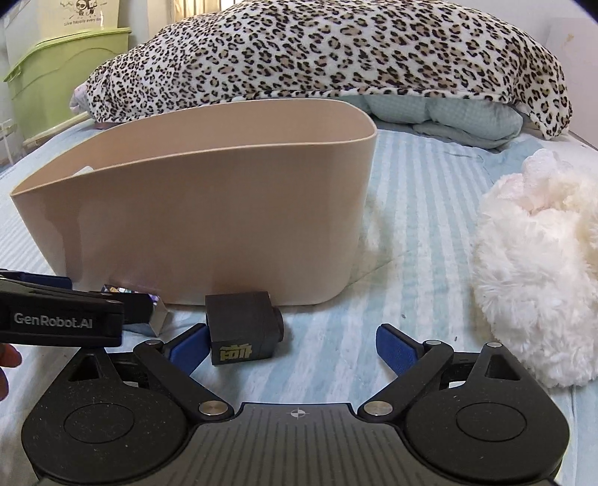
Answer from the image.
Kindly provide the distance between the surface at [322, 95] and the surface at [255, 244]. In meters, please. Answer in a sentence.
Measured in 3D, the distance from the surface at [322, 95] to the surface at [255, 244] is 0.520 m.
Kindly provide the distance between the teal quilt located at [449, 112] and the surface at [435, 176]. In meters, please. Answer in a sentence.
Measured in 3D, the distance from the teal quilt located at [449, 112] to the surface at [435, 176] is 0.264 m.
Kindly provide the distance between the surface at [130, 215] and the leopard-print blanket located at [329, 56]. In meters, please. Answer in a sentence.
Measured in 3D, the distance from the surface at [130, 215] to the leopard-print blanket located at [329, 56] is 0.544 m.
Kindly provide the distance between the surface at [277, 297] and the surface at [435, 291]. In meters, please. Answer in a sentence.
Measured in 3D, the distance from the surface at [277, 297] to the surface at [435, 291] is 0.120 m.
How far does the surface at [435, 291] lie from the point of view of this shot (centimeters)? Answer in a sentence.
The z-distance from the camera to the surface at [435, 291] is 19.7 cm.
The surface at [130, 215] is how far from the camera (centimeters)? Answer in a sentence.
From the lens, the surface at [130, 215] is about 13.3 cm away.
